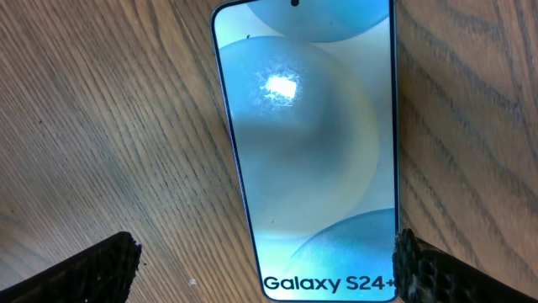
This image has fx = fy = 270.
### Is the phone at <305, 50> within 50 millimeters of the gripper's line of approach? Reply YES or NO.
NO

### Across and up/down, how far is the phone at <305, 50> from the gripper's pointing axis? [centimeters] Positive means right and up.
(1.5, 6.0)

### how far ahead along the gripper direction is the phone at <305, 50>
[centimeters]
4.8

